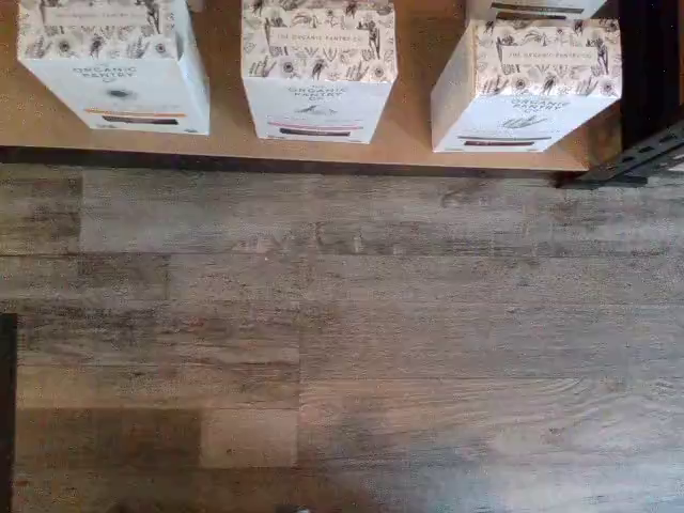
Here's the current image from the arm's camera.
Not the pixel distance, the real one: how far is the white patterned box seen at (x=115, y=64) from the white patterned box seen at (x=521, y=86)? 31.7 cm
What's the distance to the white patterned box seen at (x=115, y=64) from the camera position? 50.3 cm
